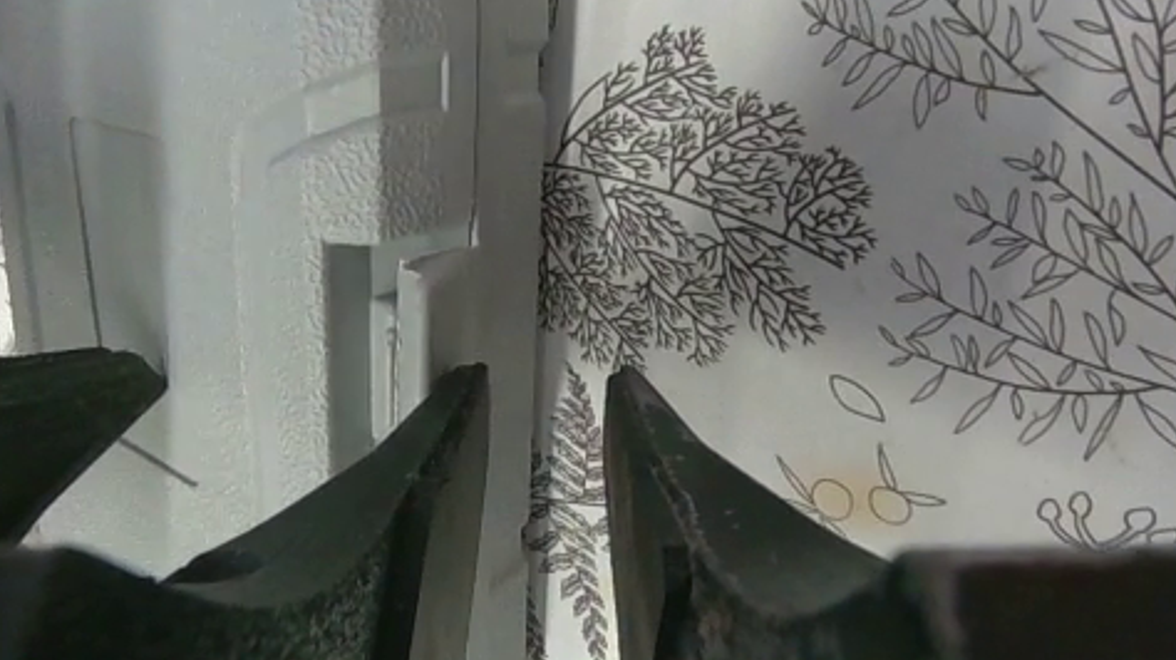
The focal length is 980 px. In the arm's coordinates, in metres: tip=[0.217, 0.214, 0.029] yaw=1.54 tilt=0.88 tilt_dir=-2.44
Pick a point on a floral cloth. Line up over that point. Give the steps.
Floral cloth: at (939, 70)
Spot straight below the gripper: (630, 347)
Offset right in the image ≈ 0.048 m
Offset up in the image ≈ 0.048 m
Image right, in the arm's axes = (cos(yaw), sin(yaw)) = (cos(1.54), sin(1.54)) = (0.031, 1.000)
Image up, in the arm's axes = (-sin(yaw), cos(yaw)) = (-1.000, 0.031)
Move = offset right · image right + offset up · image up = 0.048 · (0.031, 1.000) + 0.048 · (-1.000, 0.031) = (-0.047, 0.049) m
Goal = tip + move = (0.217, 0.214) + (-0.047, 0.049) = (0.170, 0.263) m
Length of the move = √((-0.047)² + 0.049²) = 0.068 m
Lined up to begin with (within 0.02 m)? 0.068 ≥ 0.02, so no
